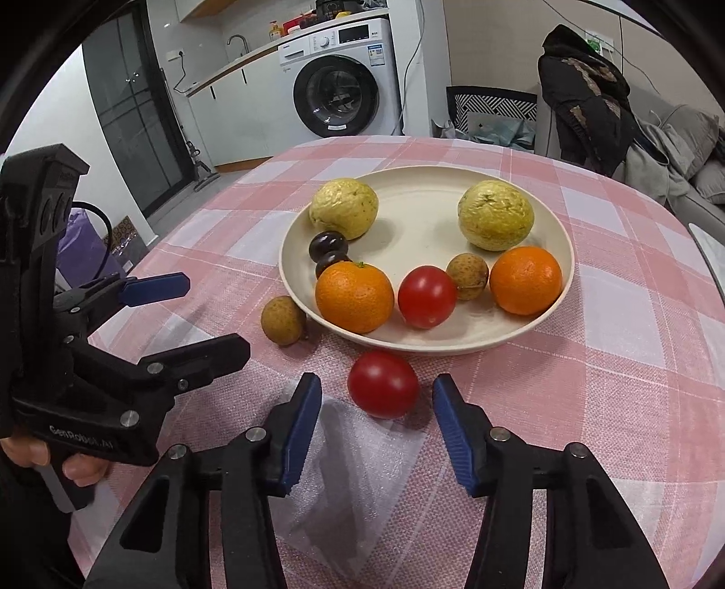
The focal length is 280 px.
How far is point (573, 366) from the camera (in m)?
0.122
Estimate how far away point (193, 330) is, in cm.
17.9
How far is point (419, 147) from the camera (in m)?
0.345
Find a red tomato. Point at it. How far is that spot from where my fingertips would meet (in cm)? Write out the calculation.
Where the fingertips would meet: at (377, 389), depth: about 12.9 cm
Red tomato: at (383, 384), depth: about 10.9 cm
Ahead = object depth - fingertip depth = 10.9 - 12.9 = -2.0 cm
Right of the fingertips: about 0.2 cm
Down from the fingertips: about -0.8 cm
Straight-line distance = sqrt(ahead^2 + right^2 + down^2) = sqrt((-2.0)^2 + 0.2^2 + (-0.8)^2) = 2.2 cm
